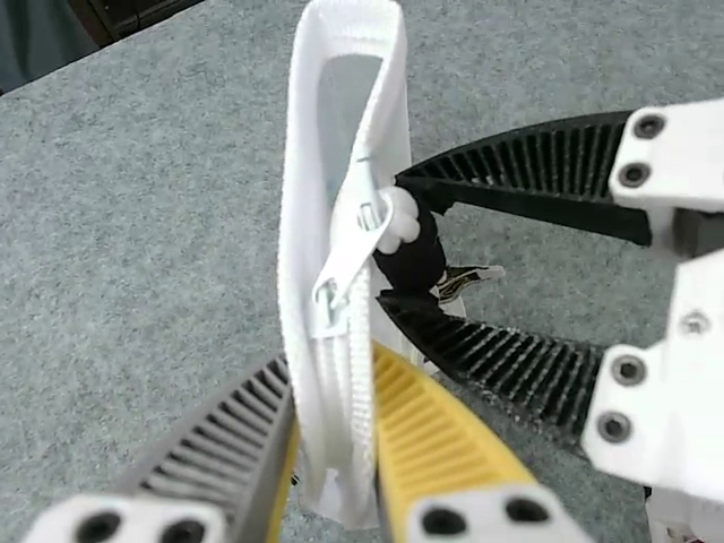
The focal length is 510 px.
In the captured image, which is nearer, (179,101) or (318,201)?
(318,201)

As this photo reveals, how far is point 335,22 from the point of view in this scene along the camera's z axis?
14.4 centimetres

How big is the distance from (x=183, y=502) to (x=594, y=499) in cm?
29.9

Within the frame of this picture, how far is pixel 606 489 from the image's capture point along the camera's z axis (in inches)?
11.85

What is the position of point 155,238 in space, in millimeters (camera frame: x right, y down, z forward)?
(-142, -19, 375)

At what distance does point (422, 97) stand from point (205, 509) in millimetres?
392

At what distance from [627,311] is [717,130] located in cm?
27.3

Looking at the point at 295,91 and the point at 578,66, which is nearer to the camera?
the point at 295,91

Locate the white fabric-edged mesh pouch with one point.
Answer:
(296,225)

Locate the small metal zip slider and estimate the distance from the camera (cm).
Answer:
(330, 302), 10.5 cm

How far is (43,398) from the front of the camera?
33.3 cm

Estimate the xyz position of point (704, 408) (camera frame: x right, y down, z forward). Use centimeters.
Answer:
(6.0, 2.5, 8.7)

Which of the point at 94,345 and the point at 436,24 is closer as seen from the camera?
the point at 94,345

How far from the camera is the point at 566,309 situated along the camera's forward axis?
13.54 inches

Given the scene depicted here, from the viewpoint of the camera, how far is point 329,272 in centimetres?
10.7

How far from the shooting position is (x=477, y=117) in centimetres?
40.6

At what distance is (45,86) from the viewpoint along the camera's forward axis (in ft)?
1.43

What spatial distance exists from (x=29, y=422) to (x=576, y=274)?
14.59 inches

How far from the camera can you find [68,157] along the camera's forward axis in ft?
1.33
